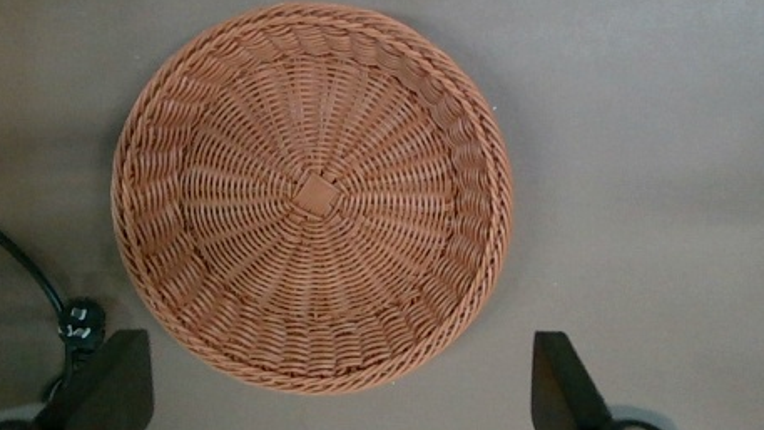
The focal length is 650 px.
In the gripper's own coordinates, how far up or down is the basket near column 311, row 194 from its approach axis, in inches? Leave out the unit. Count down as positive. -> 2.2
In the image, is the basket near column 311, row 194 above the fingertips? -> yes
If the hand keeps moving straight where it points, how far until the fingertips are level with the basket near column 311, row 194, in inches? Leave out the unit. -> 13.8
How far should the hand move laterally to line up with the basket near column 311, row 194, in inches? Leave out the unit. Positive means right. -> -2.1
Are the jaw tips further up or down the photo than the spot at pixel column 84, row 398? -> up
